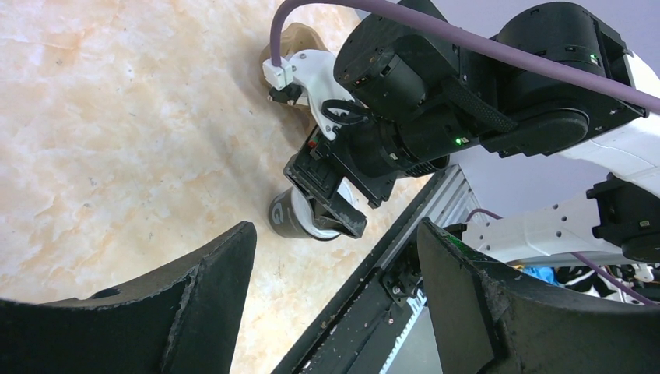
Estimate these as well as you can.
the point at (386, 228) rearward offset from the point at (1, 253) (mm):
333
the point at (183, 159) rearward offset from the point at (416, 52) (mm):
232
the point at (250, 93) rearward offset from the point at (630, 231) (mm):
185
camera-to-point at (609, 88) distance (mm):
174
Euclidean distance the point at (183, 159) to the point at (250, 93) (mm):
150
